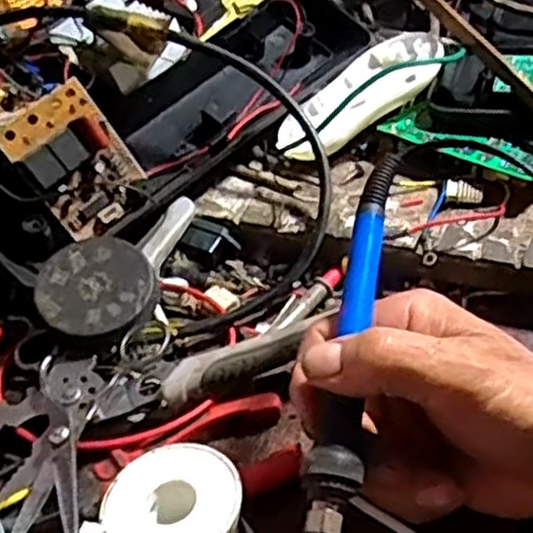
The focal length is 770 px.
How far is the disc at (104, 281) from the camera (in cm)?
38.7
